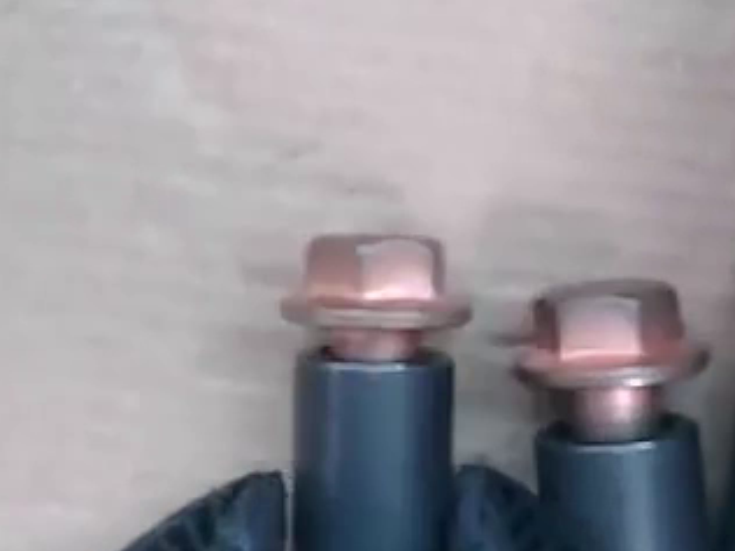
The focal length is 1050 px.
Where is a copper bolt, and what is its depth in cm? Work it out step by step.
Position in the image: (608, 345)
Endpoints: (556, 288), (662, 403)
Size in the image = √((662 - 556)² + (403 - 288)²) = 156 px
Actual size ≈ 1.8 cm
Distance = focal length × actual size / size in the image = 1050 × 1.8 / 156 = 12.1 cm
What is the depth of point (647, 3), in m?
0.134
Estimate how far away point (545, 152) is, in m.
0.137
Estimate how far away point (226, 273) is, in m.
0.140
